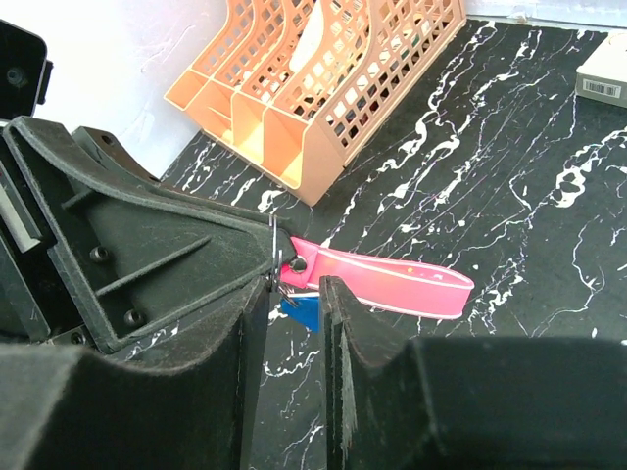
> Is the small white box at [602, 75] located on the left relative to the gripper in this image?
nope
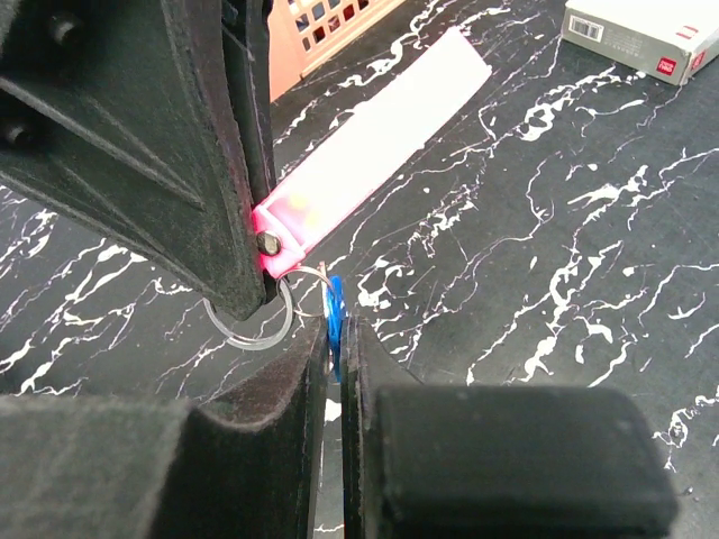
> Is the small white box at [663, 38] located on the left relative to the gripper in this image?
nope
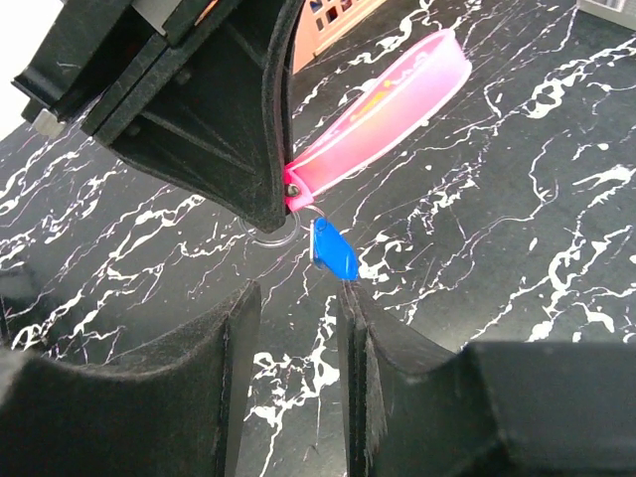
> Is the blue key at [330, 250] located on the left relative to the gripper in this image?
nope
